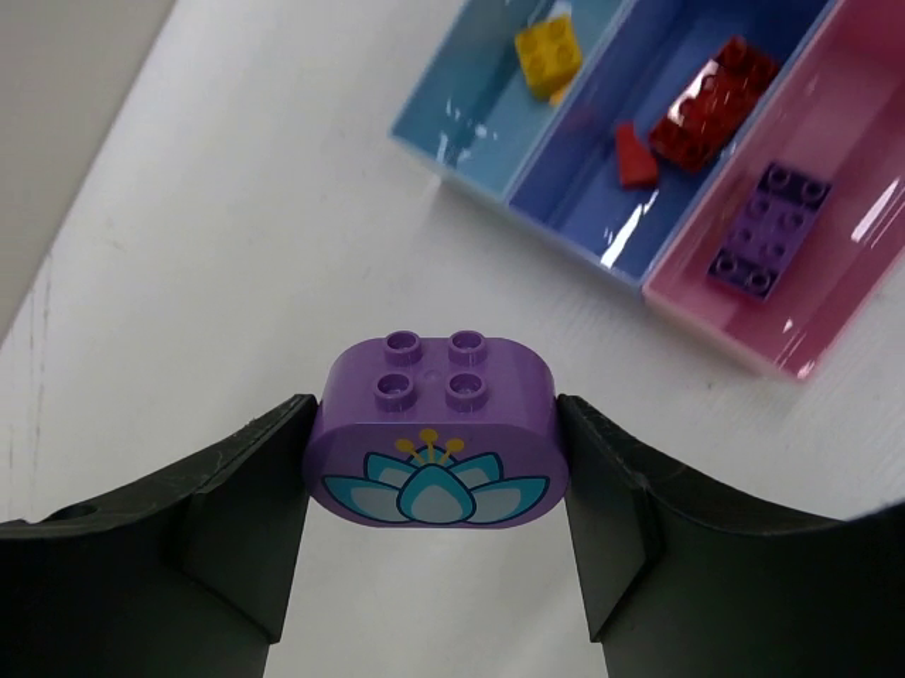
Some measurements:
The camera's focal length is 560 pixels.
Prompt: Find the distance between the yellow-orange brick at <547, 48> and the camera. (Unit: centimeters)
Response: I'd estimate 30.2cm.

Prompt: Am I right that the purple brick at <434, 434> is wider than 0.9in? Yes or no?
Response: yes

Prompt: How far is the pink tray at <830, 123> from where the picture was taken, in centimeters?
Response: Approximately 27.2cm.

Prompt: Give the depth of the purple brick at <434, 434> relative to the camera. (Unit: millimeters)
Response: 121mm or so.

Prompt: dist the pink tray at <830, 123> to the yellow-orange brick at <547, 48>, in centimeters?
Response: It's about 14.9cm.

